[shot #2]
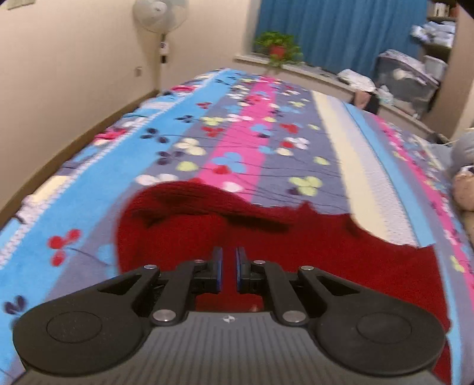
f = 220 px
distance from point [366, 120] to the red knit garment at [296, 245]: 1.047 m
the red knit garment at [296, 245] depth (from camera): 0.299 m
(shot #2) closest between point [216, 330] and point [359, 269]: point [216, 330]
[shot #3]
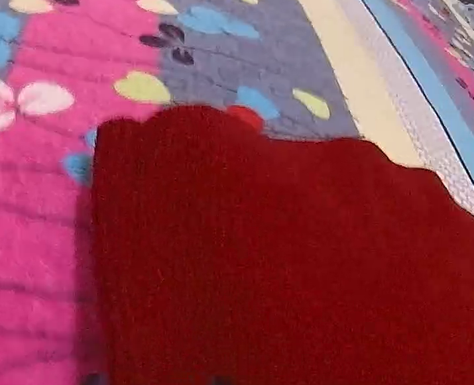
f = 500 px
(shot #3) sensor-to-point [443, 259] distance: 0.346 m
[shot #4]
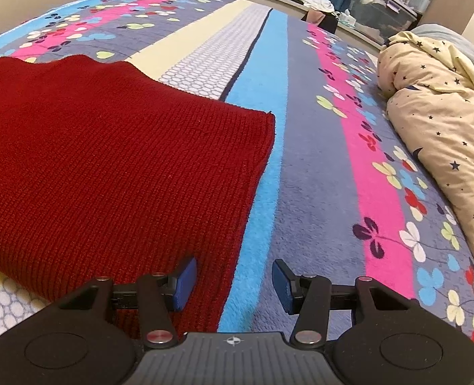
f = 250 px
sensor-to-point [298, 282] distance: 0.093 m
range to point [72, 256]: 0.125 m
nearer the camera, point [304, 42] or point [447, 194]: point [447, 194]
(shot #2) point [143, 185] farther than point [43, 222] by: 0.116 m
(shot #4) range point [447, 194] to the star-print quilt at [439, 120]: 0.175 m
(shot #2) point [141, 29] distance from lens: 1.276 m
